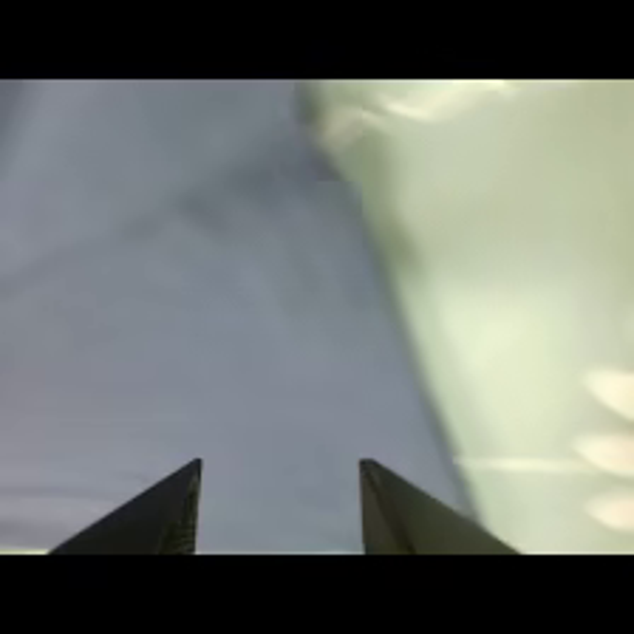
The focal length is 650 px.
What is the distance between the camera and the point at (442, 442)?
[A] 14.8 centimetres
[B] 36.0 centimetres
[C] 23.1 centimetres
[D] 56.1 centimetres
[C] 23.1 centimetres
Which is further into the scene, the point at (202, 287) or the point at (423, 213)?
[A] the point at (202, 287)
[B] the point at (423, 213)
[A] the point at (202, 287)
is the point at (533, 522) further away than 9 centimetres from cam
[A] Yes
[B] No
[A] Yes
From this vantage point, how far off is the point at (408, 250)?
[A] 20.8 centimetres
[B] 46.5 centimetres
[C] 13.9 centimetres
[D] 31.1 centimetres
[A] 20.8 centimetres
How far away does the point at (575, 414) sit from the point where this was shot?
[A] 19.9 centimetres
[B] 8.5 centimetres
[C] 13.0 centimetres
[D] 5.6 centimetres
[A] 19.9 centimetres
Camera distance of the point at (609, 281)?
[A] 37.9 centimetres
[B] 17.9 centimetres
[B] 17.9 centimetres
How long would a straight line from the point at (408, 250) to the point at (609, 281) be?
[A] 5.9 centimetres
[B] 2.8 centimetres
[A] 5.9 centimetres
